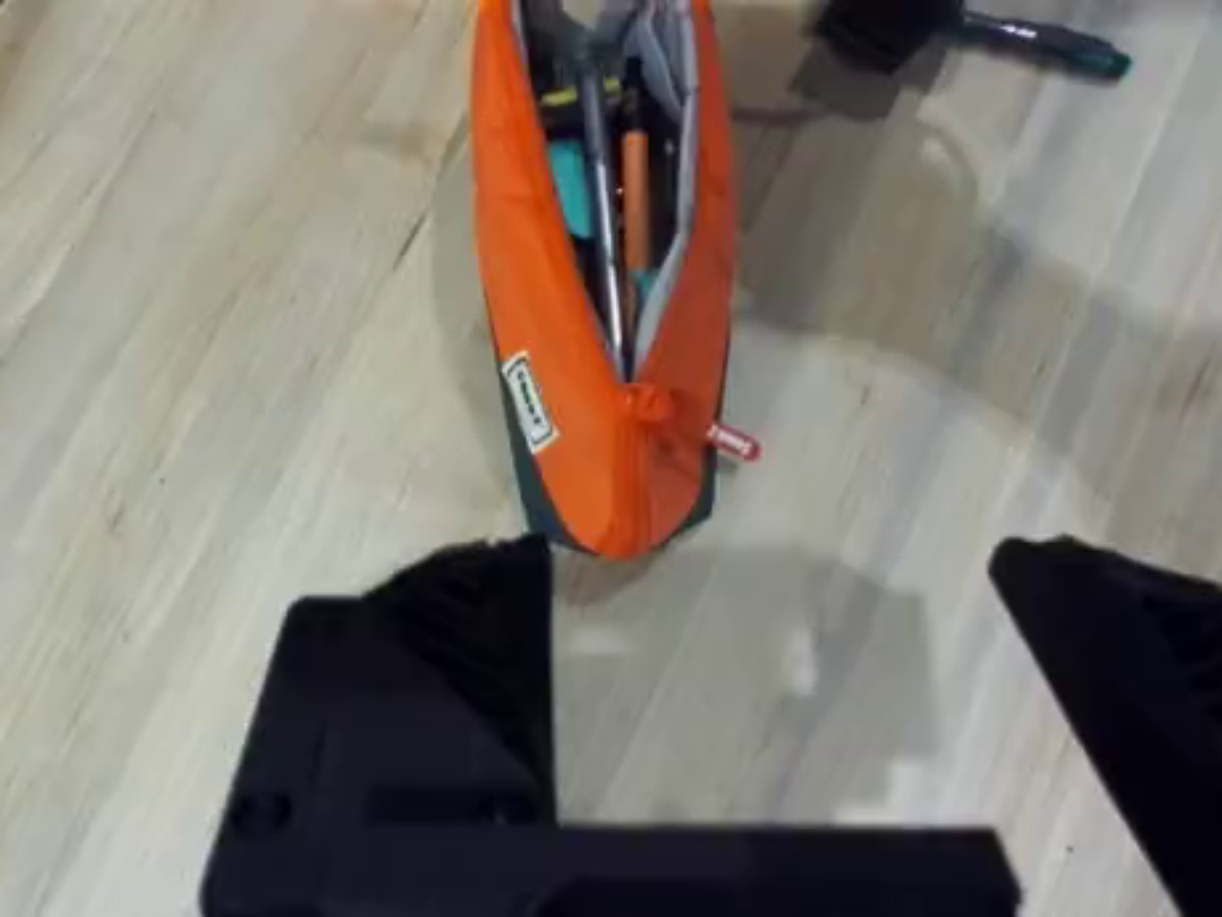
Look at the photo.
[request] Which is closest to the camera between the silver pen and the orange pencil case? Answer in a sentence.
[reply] That's the orange pencil case.
